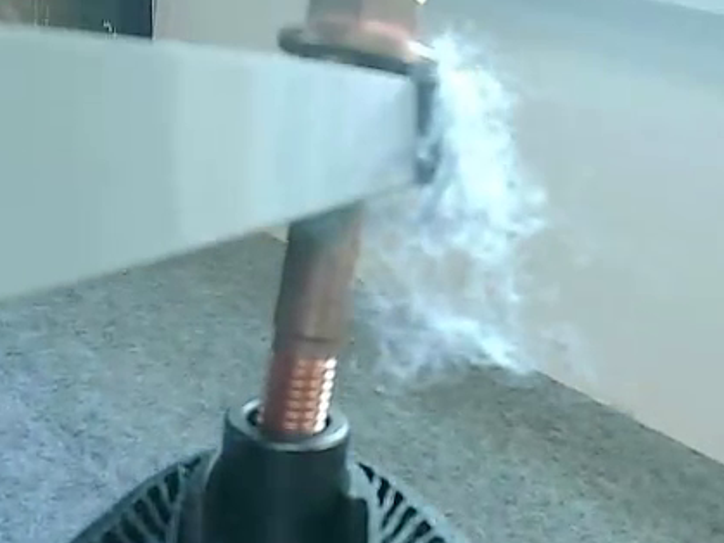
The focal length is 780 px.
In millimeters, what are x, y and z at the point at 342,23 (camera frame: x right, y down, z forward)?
(-3, -32, 103)

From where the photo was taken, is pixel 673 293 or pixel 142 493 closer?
pixel 142 493

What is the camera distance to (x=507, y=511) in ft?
1.31

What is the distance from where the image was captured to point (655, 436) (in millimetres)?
495

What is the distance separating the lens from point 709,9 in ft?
1.44

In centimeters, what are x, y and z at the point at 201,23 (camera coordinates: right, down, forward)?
(-14.7, -22.5, 72.1)

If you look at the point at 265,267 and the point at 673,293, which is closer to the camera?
the point at 673,293

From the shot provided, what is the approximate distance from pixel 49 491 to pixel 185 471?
27.2 cm

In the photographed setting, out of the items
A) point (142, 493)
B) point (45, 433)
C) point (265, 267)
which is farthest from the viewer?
point (265, 267)

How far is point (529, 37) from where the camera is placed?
0.52m

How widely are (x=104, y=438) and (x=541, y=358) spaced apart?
0.30 metres

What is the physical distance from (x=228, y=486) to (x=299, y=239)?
1.45 inches

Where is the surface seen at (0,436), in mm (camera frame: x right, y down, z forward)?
(-181, 82, 377)

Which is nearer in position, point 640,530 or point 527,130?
point 640,530

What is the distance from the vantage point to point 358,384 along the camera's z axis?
0.49 m

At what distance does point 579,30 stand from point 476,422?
248 mm

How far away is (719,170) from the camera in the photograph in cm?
45.9

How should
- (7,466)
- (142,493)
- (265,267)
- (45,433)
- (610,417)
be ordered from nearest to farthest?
(142,493)
(7,466)
(45,433)
(610,417)
(265,267)

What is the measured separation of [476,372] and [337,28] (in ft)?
1.46

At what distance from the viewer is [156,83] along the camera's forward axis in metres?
0.06

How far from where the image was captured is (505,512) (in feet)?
1.30

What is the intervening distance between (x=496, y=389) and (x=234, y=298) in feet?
0.66

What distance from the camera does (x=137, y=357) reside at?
0.47 meters
